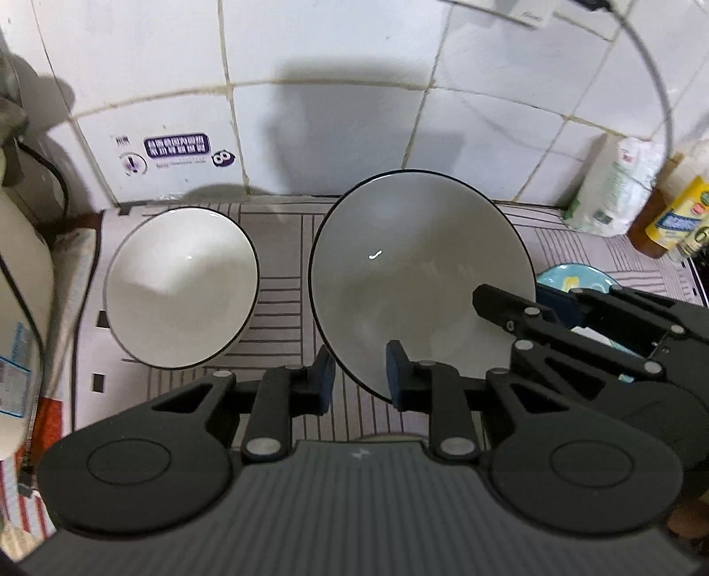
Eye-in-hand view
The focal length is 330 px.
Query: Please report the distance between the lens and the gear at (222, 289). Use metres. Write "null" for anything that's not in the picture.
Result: null
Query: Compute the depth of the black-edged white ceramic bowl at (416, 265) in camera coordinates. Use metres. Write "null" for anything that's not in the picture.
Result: 0.176 meters
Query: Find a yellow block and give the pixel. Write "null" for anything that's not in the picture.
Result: null
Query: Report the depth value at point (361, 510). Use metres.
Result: 0.045 meters
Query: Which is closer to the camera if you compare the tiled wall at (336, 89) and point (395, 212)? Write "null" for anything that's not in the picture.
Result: point (395, 212)
